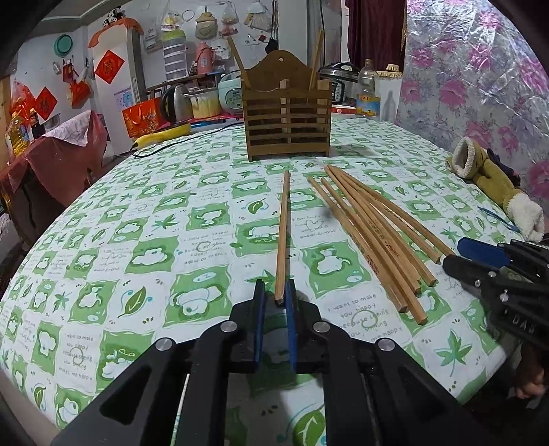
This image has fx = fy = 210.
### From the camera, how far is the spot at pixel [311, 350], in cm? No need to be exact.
About 7 centimeters from the camera.

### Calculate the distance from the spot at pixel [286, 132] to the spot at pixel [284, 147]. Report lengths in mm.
Close to 26 millimeters.

